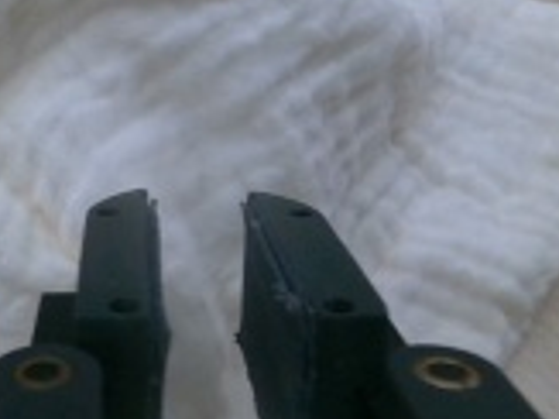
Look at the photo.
far object the cloth at (128, 56) vs the point at (306, 293) - The cloth at (128, 56)
spatial distance the point at (15, 310) to the cloth at (128, 56) - 4.7 cm
the point at (289, 300) camera distance - 8.1 cm
